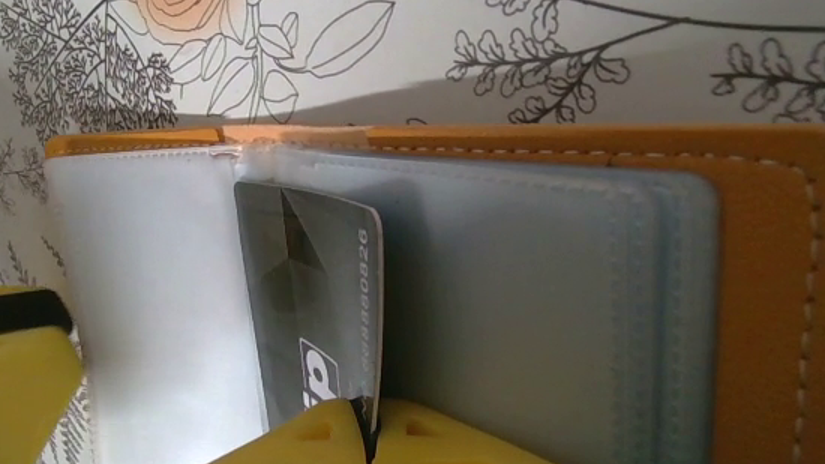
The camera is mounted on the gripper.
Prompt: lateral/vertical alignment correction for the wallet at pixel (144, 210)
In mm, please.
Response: 53 to the left, 11 up

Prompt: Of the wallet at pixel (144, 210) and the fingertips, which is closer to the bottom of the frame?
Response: the fingertips

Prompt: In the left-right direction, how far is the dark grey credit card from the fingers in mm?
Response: 9 to the left

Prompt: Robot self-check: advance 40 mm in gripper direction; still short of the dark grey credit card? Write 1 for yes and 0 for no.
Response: 0

